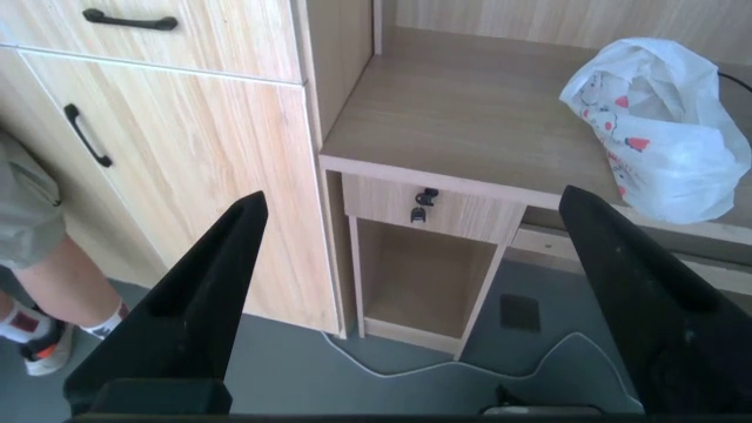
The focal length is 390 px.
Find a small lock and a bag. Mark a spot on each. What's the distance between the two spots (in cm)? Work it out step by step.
Small lock: at (418, 212), depth ≈ 58.4 cm
Bag: at (640, 93), depth ≈ 65.2 cm
Offset in the image plane ≈ 43.6 cm
Depth offset = 65.2 − 58.4 = 6.8 cm
Straight-line distance = √(offset in the image plane² + depth offset²) = √(43.6² + 6.8²) = 44.1 cm
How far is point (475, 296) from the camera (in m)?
0.816
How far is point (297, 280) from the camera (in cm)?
83.0
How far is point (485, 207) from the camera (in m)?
0.574
